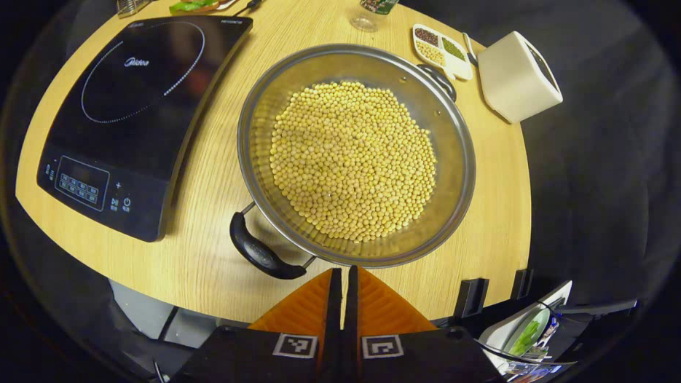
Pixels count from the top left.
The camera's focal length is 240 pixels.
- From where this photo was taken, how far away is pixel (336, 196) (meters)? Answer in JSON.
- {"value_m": 0.246}
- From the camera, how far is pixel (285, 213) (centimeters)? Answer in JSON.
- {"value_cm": 21.0}
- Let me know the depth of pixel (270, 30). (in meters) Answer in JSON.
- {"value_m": 0.274}
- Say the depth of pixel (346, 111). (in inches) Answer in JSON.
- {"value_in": 10.7}
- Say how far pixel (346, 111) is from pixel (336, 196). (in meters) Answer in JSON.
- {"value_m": 0.123}
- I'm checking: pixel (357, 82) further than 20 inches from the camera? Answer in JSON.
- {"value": false}
